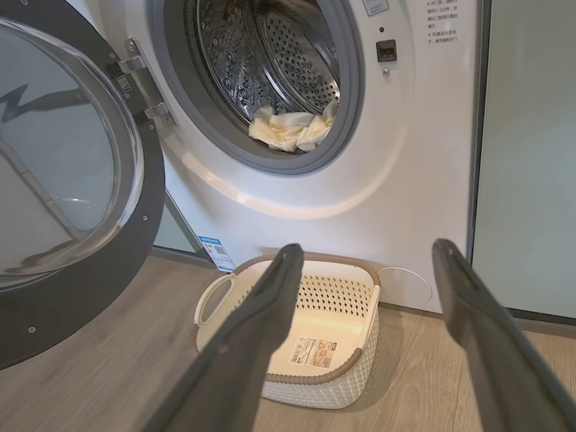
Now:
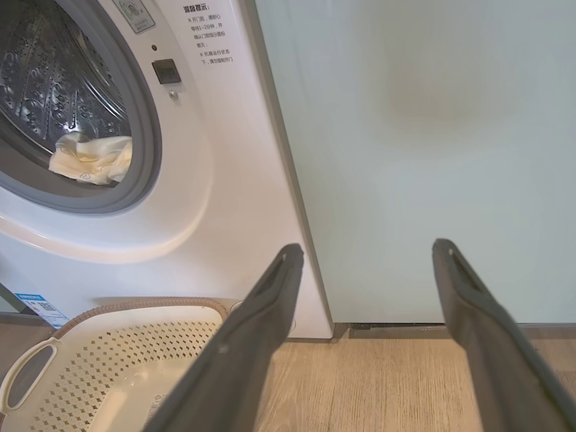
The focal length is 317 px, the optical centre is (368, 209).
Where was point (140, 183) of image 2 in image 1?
[331, 150]
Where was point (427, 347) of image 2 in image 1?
[561, 346]
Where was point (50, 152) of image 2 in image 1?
[247, 121]
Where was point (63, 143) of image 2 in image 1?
[259, 114]
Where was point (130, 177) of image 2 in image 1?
[325, 145]
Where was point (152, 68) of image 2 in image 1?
[374, 48]
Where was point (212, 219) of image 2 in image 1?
[389, 187]
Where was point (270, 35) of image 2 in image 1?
[499, 17]
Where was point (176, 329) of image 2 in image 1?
[325, 284]
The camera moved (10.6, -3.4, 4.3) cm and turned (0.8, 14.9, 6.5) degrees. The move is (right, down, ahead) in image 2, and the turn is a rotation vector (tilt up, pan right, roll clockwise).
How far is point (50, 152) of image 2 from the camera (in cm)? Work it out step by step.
In image 1: (247, 121)
Lens distortion: too large to triangulate
Estimated depth ≈ 46.3 cm
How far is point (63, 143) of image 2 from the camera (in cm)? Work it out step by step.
In image 1: (259, 114)
Lens distortion: too large to triangulate
Estimated depth ≈ 46.4 cm
